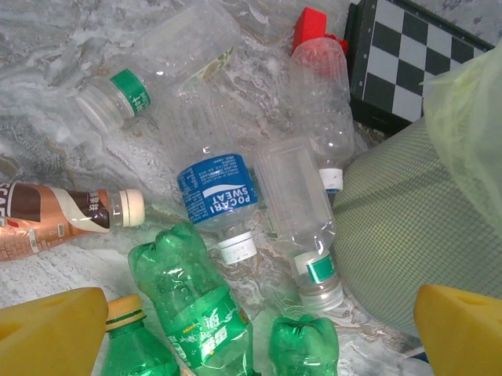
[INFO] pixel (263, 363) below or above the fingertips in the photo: below
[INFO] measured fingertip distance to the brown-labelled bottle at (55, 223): 0.20 meters
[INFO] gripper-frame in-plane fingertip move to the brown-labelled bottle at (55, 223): 0.15 meters left; 0.05 meters down
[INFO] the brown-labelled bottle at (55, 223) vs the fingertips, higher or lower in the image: higher
